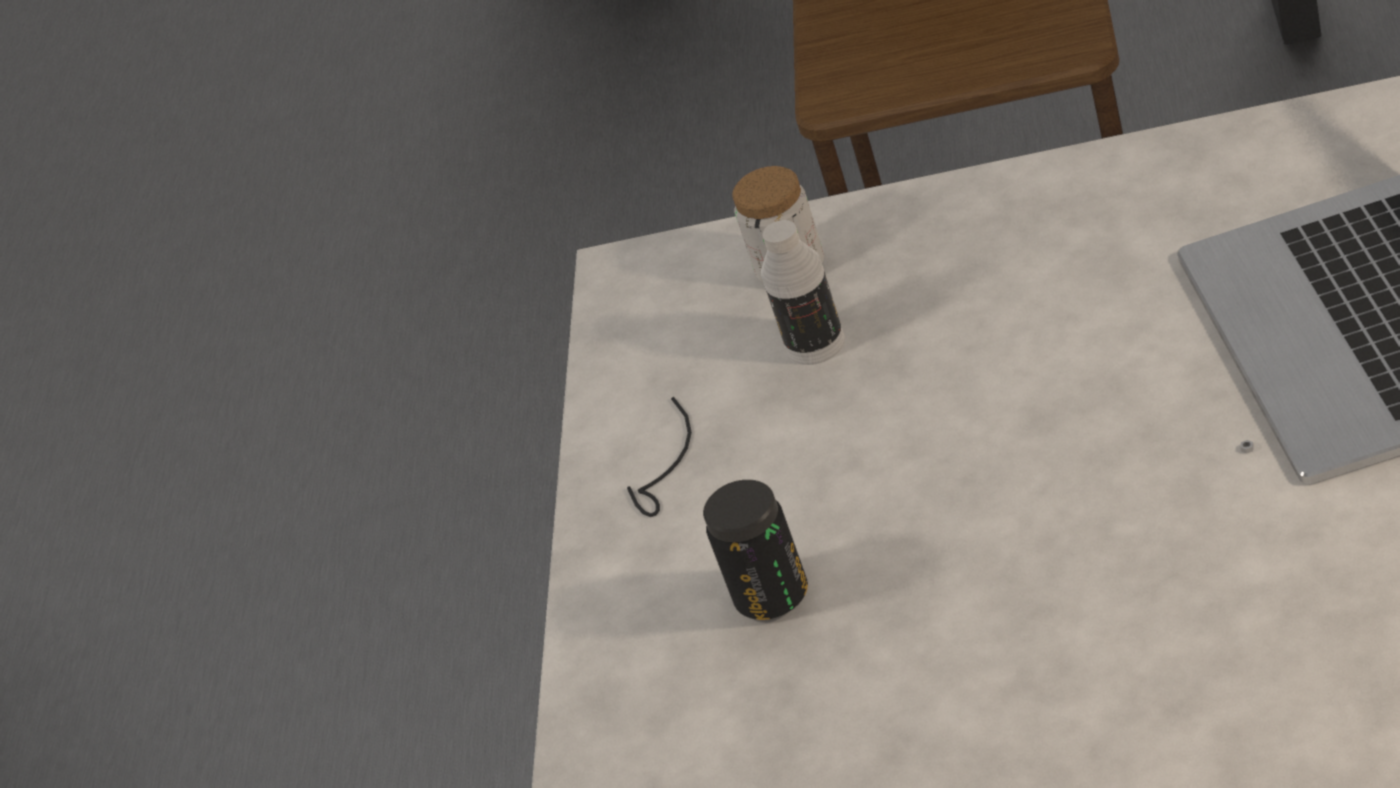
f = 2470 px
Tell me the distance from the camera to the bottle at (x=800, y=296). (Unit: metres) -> 2.17 m.
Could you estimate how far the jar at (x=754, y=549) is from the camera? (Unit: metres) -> 1.94 m.
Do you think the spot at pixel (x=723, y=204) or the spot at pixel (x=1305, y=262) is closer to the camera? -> The spot at pixel (x=1305, y=262).
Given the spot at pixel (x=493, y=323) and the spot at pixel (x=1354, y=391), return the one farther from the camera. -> The spot at pixel (x=493, y=323).
